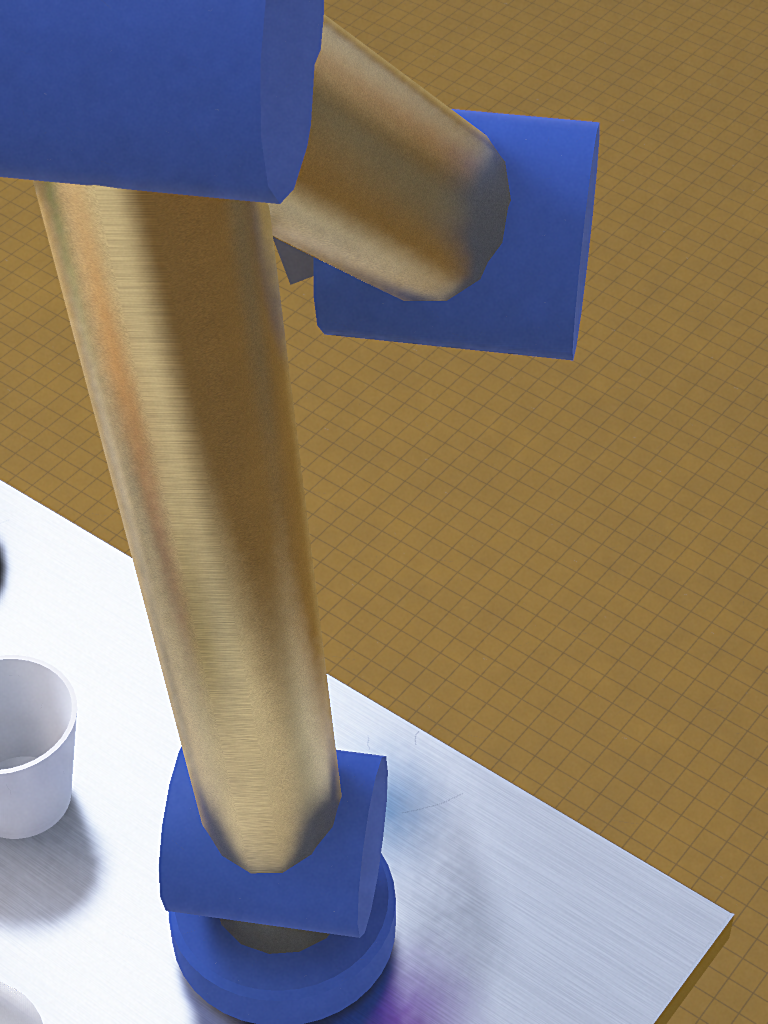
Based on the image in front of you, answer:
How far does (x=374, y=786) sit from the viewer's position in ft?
3.503

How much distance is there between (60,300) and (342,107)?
7.277ft

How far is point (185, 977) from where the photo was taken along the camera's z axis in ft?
3.753

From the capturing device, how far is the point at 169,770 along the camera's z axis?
125.0 cm

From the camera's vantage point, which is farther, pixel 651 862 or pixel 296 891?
pixel 651 862

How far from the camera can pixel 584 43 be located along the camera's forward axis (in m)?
3.265

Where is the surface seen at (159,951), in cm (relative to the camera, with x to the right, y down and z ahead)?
(-12.9, 25.2, 116.2)

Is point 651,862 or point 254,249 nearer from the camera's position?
point 254,249

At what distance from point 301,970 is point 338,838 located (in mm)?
106

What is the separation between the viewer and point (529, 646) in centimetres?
239.5

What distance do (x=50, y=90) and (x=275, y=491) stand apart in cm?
24.2

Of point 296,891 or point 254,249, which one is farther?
point 296,891

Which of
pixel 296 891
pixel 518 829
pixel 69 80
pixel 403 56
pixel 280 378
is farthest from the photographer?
pixel 403 56

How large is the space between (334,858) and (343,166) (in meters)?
0.472

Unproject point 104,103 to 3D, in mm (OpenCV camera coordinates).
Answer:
(-79, -116, 575)

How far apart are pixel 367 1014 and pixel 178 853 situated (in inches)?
6.29

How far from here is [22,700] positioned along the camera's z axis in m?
1.226

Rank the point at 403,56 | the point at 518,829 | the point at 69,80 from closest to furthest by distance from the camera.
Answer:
the point at 69,80 → the point at 518,829 → the point at 403,56

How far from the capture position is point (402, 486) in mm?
2579

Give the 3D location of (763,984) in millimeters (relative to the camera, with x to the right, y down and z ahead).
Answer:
(390, 485, 2082)

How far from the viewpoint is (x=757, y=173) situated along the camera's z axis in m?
3.025

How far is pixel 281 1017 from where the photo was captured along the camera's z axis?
1.118 meters

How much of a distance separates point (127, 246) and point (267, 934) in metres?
0.561
